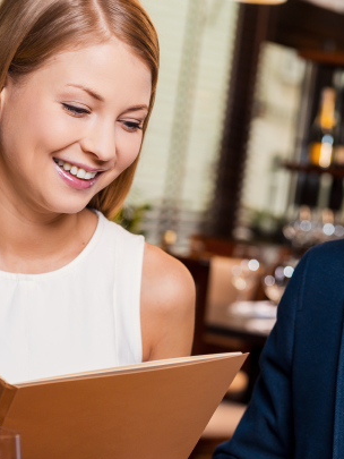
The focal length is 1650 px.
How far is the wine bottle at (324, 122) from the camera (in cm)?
666.5
